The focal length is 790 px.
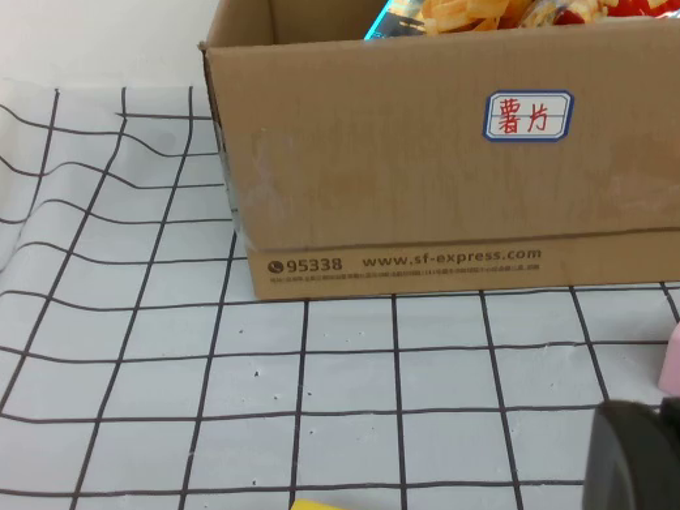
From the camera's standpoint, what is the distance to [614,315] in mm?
411

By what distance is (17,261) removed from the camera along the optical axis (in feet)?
1.55

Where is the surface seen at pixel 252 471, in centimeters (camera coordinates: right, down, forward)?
(-3.9, 9.7, 35.3)

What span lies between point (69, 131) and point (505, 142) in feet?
1.10

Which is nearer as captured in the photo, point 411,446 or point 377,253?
point 411,446

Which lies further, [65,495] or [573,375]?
[573,375]

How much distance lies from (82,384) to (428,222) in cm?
19.3

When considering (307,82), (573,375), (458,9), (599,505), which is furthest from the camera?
(458,9)

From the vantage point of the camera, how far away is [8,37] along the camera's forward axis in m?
0.58

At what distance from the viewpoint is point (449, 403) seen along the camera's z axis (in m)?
0.37

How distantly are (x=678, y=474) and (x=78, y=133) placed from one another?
0.54 meters

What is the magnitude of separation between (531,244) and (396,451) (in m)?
0.13

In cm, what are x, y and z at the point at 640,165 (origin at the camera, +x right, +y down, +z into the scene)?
(14.1, -4.2, 37.2)

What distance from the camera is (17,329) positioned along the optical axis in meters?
0.43

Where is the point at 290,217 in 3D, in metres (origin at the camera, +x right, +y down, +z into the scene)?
(-0.025, -0.019, 0.394)

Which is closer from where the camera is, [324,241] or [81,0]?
[324,241]

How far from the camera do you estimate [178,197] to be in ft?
1.73

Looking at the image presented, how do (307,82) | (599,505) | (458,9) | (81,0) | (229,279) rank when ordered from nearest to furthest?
(599,505) < (307,82) < (458,9) < (229,279) < (81,0)

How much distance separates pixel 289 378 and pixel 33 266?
0.600ft

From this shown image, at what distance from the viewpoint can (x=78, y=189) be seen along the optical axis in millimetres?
522

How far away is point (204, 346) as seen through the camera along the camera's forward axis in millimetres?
416

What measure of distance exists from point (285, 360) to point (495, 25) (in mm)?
209

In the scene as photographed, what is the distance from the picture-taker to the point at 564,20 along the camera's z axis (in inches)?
13.73
